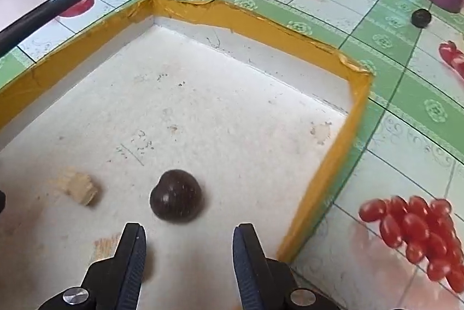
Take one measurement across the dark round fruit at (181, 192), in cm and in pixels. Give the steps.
Actual size ≈ 2.7 cm
Endpoints: (165, 220), (193, 175)
Apparent size = √((193 − 165)² + (220 − 175)²) = 53 px
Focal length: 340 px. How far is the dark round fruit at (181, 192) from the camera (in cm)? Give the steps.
Distance = focal length × actual size ÷ apparent size = 340 × 2.7 ÷ 53 = 17.3 cm
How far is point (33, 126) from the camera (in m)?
0.220
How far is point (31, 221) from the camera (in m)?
0.180
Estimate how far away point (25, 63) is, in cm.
26.6
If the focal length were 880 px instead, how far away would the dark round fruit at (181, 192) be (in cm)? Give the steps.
Distance = focal length × actual size ÷ apparent size = 880 × 2.7 ÷ 53 = 44.8 cm
